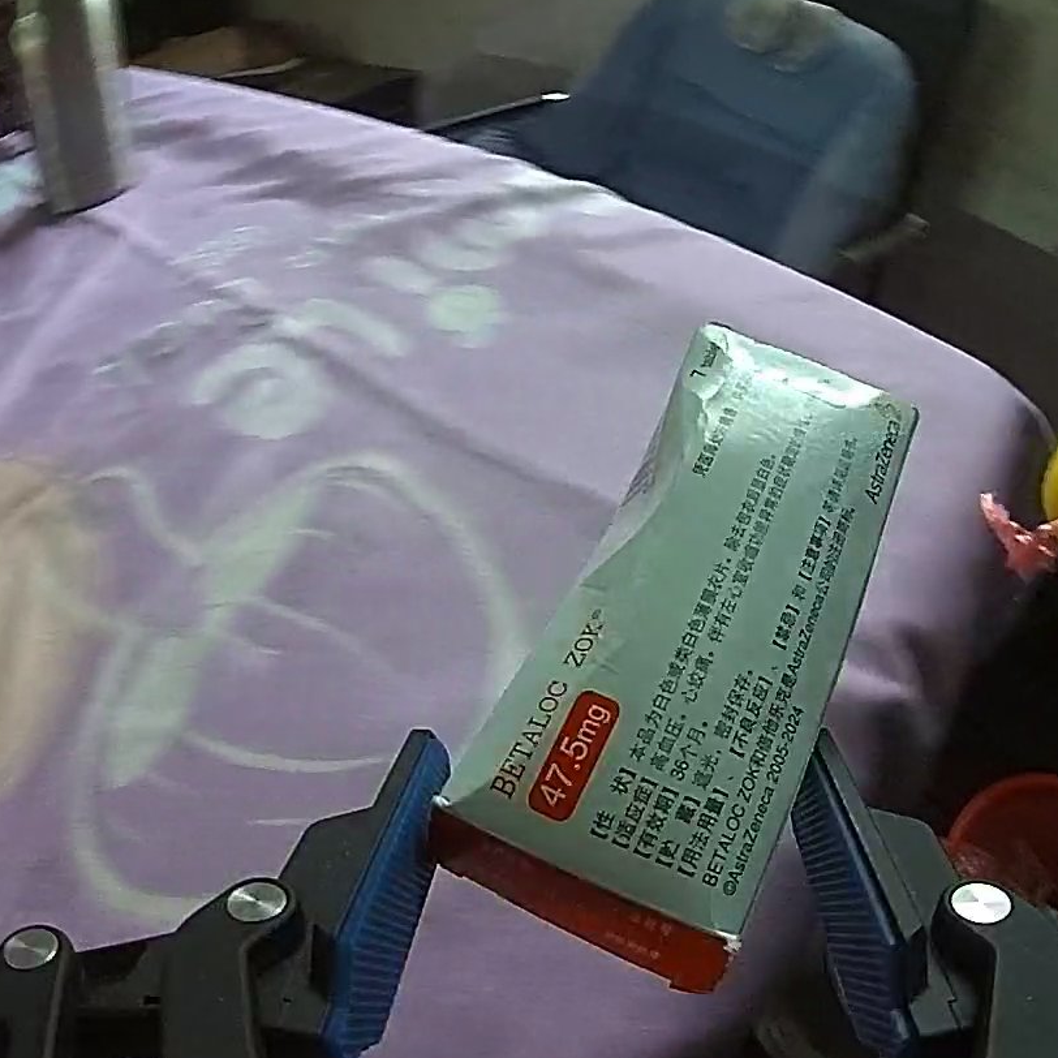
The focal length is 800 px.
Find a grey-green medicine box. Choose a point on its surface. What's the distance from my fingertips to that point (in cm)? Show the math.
Where the fingertips would meet: pixel (621, 755), depth ≈ 13.1 cm
Grey-green medicine box: pixel (696, 624), depth ≈ 10.9 cm
Ahead = object depth − fingertip depth = 10.9 − 13.1 = -2.2 cm
Right of the fingertips ≈ 1.0 cm
Down from the fingertips ≈ -2.4 cm
Total distance = √(ahead² + right² + down²) = √((-2.2)² + 1.0² + (-2.4)²) = 3.4 cm
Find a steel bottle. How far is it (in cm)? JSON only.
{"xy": [64, 50], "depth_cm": 31.5}
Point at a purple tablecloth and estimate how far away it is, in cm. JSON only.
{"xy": [124, 469], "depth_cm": 25.1}
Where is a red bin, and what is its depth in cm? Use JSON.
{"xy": [1056, 854], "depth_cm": 59.6}
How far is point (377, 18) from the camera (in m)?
1.222
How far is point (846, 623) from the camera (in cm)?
11.4
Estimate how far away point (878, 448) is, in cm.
13.0
